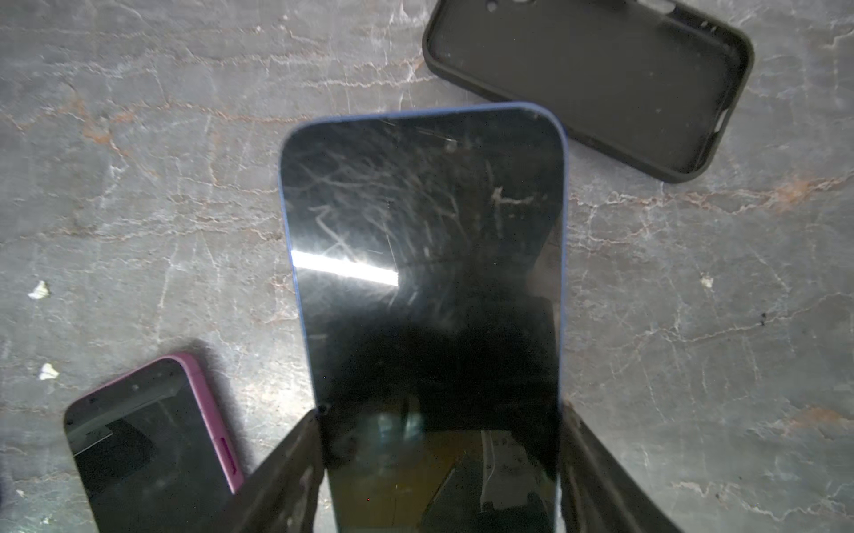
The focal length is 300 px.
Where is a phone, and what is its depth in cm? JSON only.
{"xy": [422, 200], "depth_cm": 7.4}
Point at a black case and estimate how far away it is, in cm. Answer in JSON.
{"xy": [638, 74], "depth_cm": 15.0}
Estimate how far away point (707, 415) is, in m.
0.143
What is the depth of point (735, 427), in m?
0.142
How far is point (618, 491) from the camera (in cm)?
5.6
